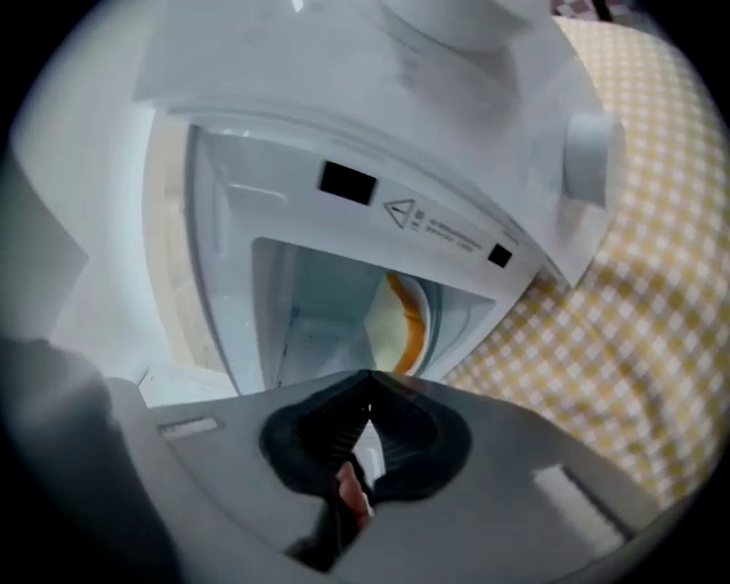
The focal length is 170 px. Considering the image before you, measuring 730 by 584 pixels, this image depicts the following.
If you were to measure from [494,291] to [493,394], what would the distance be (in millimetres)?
128

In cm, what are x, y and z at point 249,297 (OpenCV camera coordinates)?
(-7.2, 0.5, 9.4)

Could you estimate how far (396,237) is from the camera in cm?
8.8

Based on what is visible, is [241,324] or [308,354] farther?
[308,354]

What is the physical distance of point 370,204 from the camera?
2.97 inches

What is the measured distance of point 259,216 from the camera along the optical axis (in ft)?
0.23

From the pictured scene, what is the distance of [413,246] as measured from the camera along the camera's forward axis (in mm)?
93

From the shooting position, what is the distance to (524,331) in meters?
0.14

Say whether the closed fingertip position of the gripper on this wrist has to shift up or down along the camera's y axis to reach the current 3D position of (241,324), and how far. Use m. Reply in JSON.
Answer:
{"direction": "up", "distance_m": 0.028}

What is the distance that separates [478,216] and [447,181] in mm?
30

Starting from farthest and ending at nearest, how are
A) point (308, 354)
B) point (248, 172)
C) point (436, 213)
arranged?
1. point (308, 354)
2. point (436, 213)
3. point (248, 172)

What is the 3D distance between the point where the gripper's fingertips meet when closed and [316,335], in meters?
0.32

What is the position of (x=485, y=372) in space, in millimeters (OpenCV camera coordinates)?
(144, 100, 173)

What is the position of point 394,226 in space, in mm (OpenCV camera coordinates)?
(14, -32, 84)

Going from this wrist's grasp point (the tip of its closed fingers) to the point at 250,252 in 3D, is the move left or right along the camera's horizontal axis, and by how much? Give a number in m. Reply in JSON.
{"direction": "left", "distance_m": 0.053}

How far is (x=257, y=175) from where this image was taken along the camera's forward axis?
0.06 m

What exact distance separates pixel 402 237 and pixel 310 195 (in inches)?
1.96

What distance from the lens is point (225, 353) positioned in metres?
0.12

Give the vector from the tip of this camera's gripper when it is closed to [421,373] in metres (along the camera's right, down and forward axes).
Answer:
(0.081, 0.060, 0.106)

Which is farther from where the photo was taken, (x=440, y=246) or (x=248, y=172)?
(x=440, y=246)

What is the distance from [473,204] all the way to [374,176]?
5.8 cm

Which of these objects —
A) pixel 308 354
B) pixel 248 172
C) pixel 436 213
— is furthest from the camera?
pixel 308 354

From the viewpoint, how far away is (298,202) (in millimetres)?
69

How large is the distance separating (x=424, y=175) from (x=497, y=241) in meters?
0.07

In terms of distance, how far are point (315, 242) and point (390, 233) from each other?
0.04 m

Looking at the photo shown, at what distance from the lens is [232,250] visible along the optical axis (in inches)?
2.96

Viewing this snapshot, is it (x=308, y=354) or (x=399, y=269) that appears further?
(x=308, y=354)
